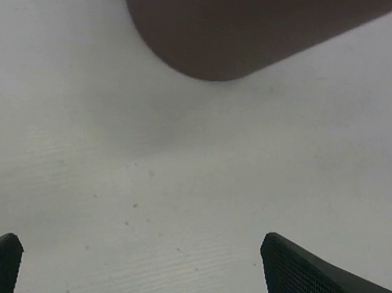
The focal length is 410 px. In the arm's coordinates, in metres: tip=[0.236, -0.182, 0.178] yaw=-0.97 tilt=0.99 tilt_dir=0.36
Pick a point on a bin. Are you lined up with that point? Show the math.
Bin: at (256, 6)
Spot straight below the gripper: (68, 251)
Error right in the picture: about 0.081 m
Error up in the picture: about 0.138 m
Picture right, in the arm's axes = (cos(yaw), sin(yaw)) = (cos(-0.97), sin(-0.97)) = (0.565, -0.825)
Picture up, in the arm's axes = (-sin(yaw), cos(yaw)) = (0.825, 0.565)
Move = error right * picture right + error up * picture up = 0.081 * (0.565, -0.825) + 0.138 * (0.825, 0.565) = (0.160, 0.011) m
Goal = tip + move = (0.236, -0.182) + (0.160, 0.011) = (0.396, -0.171) m
Length of the move = sqrt(0.160^2 + 0.011^2) = 0.160 m
Lined up (within 0.02 m)? 0.160 >= 0.02, so no
